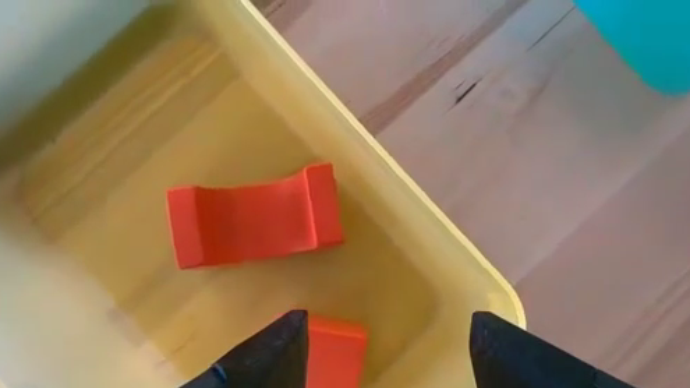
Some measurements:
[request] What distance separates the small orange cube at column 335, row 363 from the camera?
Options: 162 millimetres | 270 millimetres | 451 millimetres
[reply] 162 millimetres
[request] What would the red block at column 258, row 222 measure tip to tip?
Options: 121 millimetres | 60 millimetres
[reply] 60 millimetres
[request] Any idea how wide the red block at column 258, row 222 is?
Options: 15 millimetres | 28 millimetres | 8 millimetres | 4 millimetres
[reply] 28 millimetres
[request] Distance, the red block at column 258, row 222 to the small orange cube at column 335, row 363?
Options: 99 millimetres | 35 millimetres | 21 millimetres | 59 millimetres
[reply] 59 millimetres
